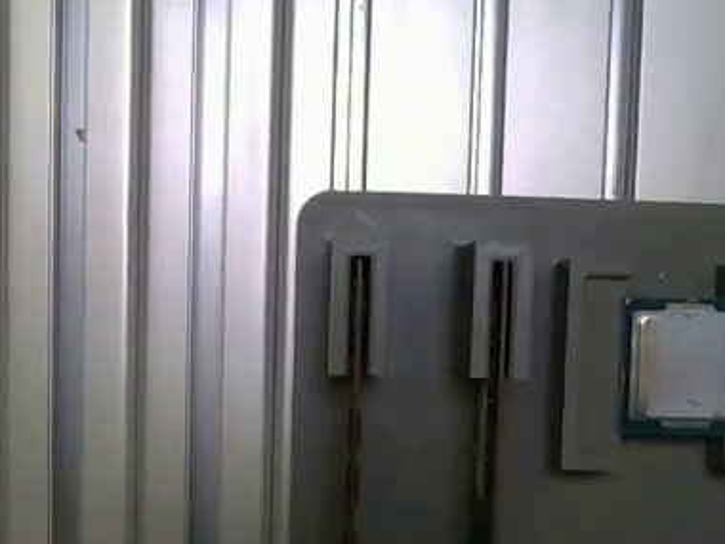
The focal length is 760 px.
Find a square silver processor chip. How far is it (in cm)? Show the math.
Location: (689, 346)
Edges: (687, 426), (690, 304)
Span in the image = sqrt((690 - 687)^2 + (426 - 304)^2) = 122 px
Real span ≈ 3.3 cm
Depth = focal length * real span / span in the image = 760 * 3.3 / 122 = 20.6 cm
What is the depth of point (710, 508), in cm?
21.6
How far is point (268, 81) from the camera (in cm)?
21.2
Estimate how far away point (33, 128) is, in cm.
21.1
